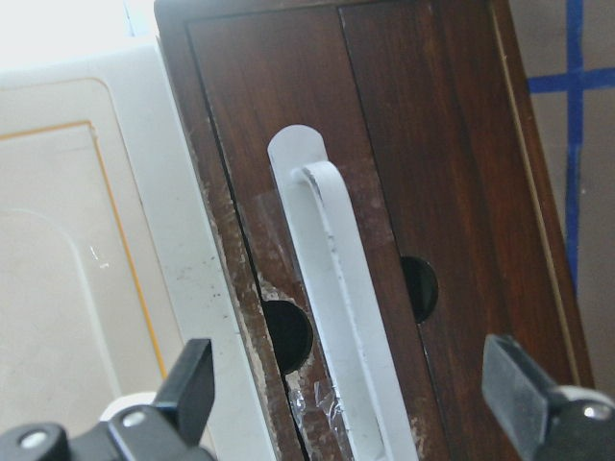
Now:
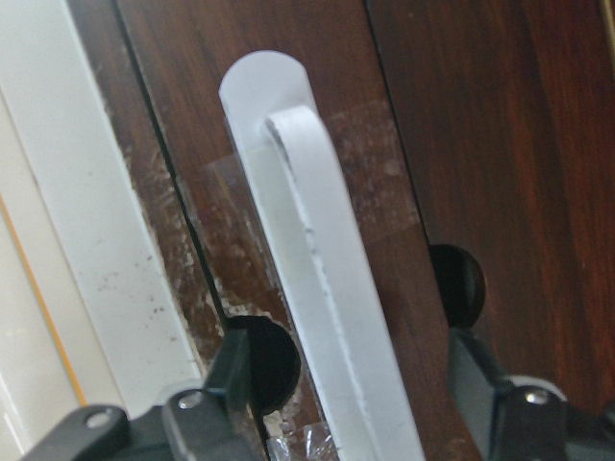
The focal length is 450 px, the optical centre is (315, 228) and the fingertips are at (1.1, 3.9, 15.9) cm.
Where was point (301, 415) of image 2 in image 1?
[313, 373]
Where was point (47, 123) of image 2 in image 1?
[152, 165]
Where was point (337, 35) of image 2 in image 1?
[342, 115]
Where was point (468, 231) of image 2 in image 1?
[426, 248]
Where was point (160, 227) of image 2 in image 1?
[225, 236]
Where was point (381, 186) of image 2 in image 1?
[368, 215]
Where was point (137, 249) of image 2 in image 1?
[205, 251]
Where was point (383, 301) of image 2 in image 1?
[375, 289]
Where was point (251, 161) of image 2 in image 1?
[286, 194]
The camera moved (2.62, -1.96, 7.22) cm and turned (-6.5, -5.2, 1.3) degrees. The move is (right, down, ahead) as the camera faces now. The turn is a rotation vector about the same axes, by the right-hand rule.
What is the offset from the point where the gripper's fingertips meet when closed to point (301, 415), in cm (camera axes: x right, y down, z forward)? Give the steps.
Match in image 1: (313, 373)
Lens distortion: small
Without the rotation = (313, 373) rotated by (6.5, 5.2, -1.3) degrees = (356, 318)
Disparity in y = 318 - 415 = -97 px
Pixels from centre = 318 - 228 = 90 px
Depth = (focal length × move down - pixels from centre × move ahead) / disparity = (450 × (-1.96) - 90 × 7.22) / (-97) = (-882 - 649.8) / (-97) = -1531.8 / (-97) = 15.8 cm
Right of the camera = (x - centre x) × depth / focal length = (301 - 315) × 15.8 / 450 = -0.5 cm
Down from the camera = (y - centre y) × depth / focal length = (415 - 228) × 15.8 / 450 = 6.6 cm
Offset = (right, down, depth) - fingertips = (-0.5, 6.6, 15.8) - (1.1, 3.9, 15.9) = (-1.6, 2.7, -0.1) cm
Is that point where the fingertips would close? no
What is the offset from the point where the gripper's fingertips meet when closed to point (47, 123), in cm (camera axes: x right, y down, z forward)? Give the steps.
Match in image 1: (152, 165)
Lens distortion: small
Without the rotation = (152, 165) rotated by (6.5, 5.2, -1.3) degrees = (192, 118)
Disparity in x = 192 - 47 = 145 px
Pixels from centre = 192 - 315 = -123 px
Depth = (focal length × move right - pixels from centre × move ahead) / disparity = (450 × 2.62 - (-123) × 7.22) / 145 = (1179 - (-888.06)) / 145 = 2067.06 / 145 = 14.3 cm
Right of the camera = (x - centre x) × depth / focal length = (47 - 315) × 14.3 / 450 = -8.5 cm
Down from the camera = (y - centre y) × depth / focal length = (123 - 228) × 14.3 / 450 = -3.3 cm
Offset = (right, down, depth) - fingertips = (-8.5, -3.3, 14.3) - (1.1, 3.9, 15.9) = (-9.6, -7.2, -1.6) cm
Is that point where the fingertips would close? no
